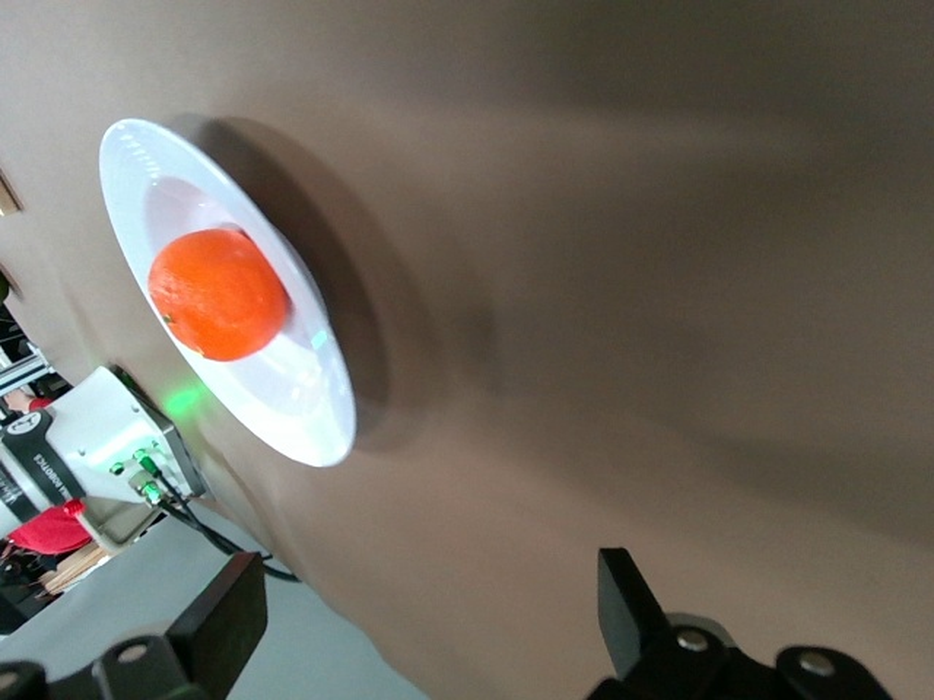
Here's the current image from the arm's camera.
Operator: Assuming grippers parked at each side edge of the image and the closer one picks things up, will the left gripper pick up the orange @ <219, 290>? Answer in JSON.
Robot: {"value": "yes"}
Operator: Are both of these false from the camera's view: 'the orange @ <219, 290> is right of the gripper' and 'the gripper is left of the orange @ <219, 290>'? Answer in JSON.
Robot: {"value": "yes"}
